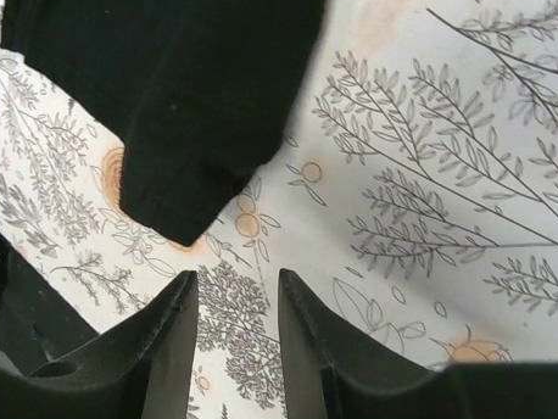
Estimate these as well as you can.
The direct distance between the surface at 238,296 and the surface at 28,57 works out to 184 mm.
Of the surface at 21,242 and the surface at 32,38, nearest the camera position is the surface at 32,38.
The real-world distance between the surface at 165,147 and the surface at 32,38 is approximately 133 mm.
The surface at 28,57 appears at a camera distance of 266 mm.
The depth of the surface at 364,251 is 187 mm.
The distance between the lens and the surface at 361,269 is 190 mm.
Depth-wise, of the surface at 165,147 and the surface at 238,296, the nearer is the surface at 165,147.
The actual distance between the surface at 361,269 and the surface at 364,251 is close to 8 mm.
